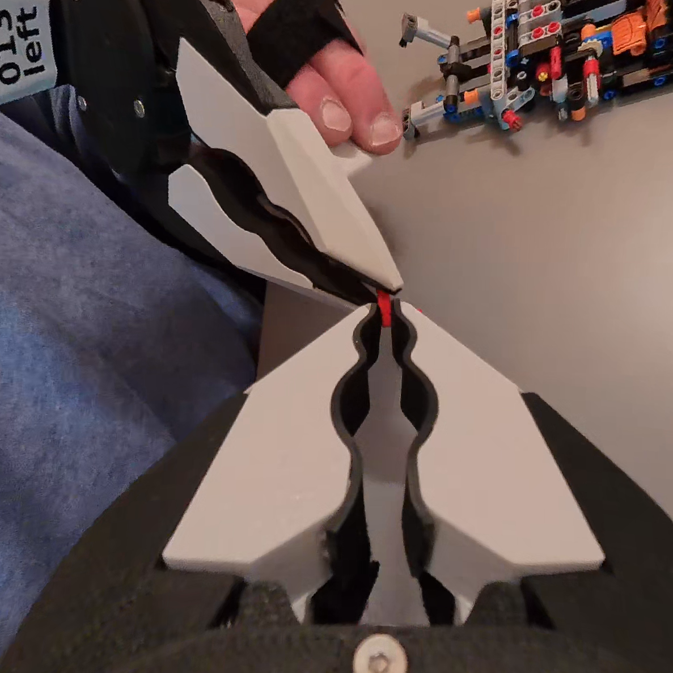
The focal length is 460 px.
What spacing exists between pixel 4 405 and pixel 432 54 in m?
0.343

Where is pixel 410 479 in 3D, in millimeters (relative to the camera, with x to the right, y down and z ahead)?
(13, 24, 74)

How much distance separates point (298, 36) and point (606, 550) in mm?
187

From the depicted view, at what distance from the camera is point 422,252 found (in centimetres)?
28.3

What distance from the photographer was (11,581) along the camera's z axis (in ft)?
0.689

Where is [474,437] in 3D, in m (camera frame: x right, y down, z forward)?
(0.026, 0.019, 0.081)

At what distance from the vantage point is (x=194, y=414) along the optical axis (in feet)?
0.948

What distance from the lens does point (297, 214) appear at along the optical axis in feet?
0.493

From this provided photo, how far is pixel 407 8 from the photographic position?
0.363 metres

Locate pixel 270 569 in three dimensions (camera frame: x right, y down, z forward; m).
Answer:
(-0.009, 0.032, 0.064)

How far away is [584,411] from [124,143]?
229 mm

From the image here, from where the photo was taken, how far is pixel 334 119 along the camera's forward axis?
172 mm

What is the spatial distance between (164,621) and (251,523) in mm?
16

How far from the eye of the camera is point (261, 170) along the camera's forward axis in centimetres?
15.4

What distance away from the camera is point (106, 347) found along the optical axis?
27.8 cm

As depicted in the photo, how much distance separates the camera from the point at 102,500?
0.235 metres
